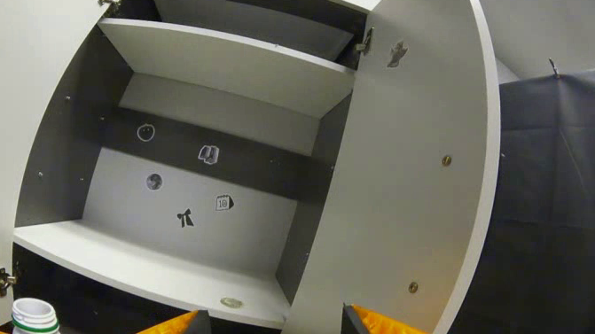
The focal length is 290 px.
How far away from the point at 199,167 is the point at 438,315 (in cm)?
55.8

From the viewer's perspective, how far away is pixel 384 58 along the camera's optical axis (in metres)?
0.34

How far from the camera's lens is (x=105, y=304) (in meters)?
0.47

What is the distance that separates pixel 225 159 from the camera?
23.93 inches

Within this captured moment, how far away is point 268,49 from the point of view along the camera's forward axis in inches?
16.66

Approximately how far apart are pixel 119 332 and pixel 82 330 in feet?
0.28

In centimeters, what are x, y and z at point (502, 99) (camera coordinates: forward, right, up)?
(94.1, 87.2, 33.6)

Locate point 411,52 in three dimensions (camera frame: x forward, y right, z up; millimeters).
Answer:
(271, 128, 143)

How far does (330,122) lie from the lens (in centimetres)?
57.5

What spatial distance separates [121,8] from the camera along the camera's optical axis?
39.1cm

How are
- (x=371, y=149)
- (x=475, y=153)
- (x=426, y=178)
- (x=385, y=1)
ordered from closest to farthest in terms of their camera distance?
1. (x=475, y=153)
2. (x=426, y=178)
3. (x=371, y=149)
4. (x=385, y=1)

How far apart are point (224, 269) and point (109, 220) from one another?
0.30 m

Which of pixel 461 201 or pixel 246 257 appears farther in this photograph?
pixel 246 257

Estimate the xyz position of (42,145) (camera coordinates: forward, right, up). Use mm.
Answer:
(321, -411, 50)

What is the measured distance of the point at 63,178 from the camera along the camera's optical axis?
40.9 cm

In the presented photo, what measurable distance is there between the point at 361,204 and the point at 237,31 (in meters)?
0.59

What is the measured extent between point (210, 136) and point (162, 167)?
0.13 metres

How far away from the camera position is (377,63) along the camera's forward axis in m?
0.36

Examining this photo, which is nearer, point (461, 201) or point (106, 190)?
point (461, 201)

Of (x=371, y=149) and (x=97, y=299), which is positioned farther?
(x=97, y=299)

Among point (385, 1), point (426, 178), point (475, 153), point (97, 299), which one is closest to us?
point (475, 153)

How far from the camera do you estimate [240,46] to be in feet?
1.40

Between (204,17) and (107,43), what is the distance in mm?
251
